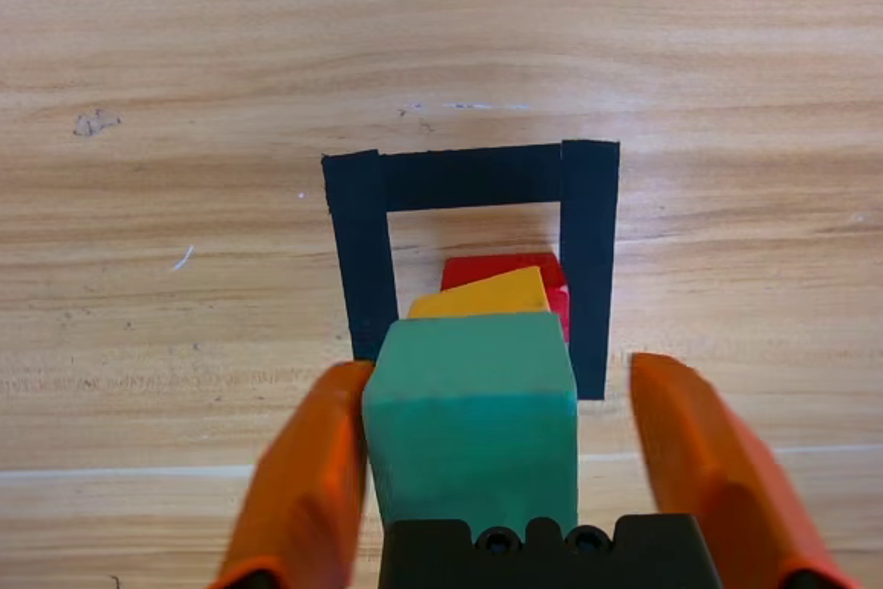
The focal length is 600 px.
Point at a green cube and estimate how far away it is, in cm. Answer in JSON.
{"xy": [469, 399], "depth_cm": 11.6}
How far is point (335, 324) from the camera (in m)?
0.236
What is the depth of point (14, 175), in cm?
21.2
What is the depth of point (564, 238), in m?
0.219
